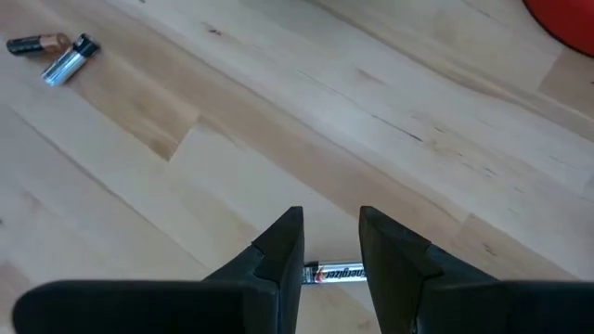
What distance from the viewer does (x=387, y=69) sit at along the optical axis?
0.679 feet

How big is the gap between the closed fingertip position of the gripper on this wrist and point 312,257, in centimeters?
9.9

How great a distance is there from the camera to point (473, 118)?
194 mm

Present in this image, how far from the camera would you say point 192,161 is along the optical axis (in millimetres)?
223

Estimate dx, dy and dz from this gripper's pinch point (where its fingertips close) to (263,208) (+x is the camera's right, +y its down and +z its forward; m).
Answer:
(-0.036, 0.008, 0.101)

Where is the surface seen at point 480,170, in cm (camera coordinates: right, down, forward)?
(11.3, 0.0, 18.9)

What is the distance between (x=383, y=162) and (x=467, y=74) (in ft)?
0.261

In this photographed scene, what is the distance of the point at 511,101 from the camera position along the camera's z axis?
0.191 m

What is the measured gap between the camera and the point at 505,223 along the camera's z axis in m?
0.184

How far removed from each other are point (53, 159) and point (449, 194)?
0.300 m

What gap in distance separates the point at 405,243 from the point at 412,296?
0.015 meters

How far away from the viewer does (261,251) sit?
7.2 centimetres

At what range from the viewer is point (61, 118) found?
0.809 feet

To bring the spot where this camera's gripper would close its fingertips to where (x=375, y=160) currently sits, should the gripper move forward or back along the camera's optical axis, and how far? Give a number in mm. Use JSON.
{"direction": "forward", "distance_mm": 92}

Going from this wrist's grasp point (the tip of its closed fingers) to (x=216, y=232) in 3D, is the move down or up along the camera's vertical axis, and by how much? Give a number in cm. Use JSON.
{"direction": "down", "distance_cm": 2.5}

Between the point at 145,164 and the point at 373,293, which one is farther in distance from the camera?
the point at 145,164

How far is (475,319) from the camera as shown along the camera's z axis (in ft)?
0.144

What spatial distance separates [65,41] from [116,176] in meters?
0.127

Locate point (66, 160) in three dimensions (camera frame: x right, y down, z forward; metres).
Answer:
(-0.188, -0.008, 0.241)

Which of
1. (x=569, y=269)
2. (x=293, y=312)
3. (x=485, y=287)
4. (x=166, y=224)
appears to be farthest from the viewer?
(x=166, y=224)

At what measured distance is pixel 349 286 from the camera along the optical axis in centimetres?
19.4

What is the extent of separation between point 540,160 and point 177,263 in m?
0.248

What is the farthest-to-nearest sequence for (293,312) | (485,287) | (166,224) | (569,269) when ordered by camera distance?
(166,224), (569,269), (293,312), (485,287)

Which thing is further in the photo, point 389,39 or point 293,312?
point 389,39

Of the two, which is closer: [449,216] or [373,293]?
[373,293]

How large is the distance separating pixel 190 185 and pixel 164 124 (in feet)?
0.171

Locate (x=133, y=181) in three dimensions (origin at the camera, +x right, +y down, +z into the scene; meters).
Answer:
(-0.127, 0.008, 0.229)
